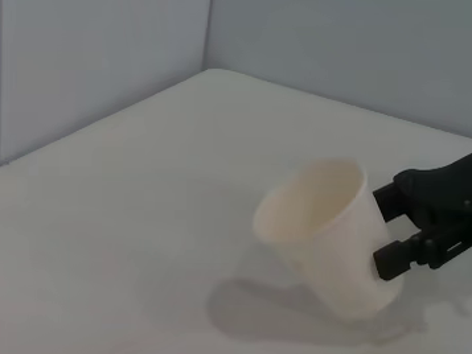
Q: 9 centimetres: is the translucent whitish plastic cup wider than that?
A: nope
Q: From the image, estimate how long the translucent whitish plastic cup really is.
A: ~9.8 centimetres
